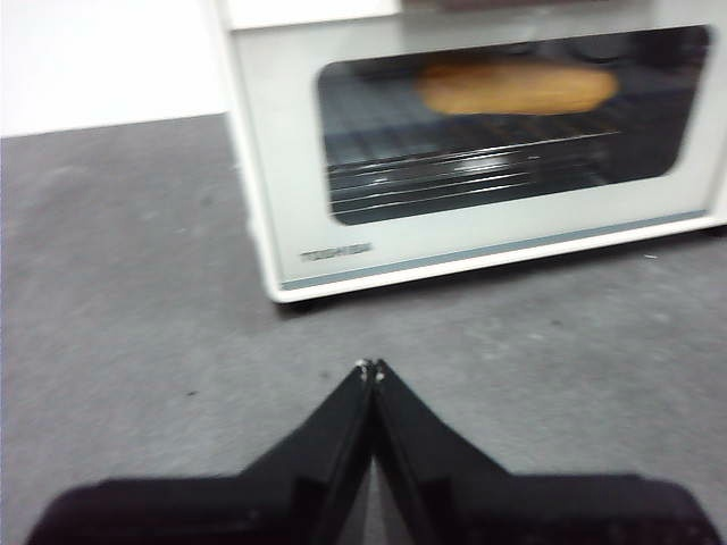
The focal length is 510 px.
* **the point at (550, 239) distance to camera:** 13 inches
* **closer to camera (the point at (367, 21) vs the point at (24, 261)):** the point at (367, 21)
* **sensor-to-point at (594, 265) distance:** 14 inches
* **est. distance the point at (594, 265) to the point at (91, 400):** 13 inches
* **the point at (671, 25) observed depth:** 10 inches
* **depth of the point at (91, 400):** 11 inches
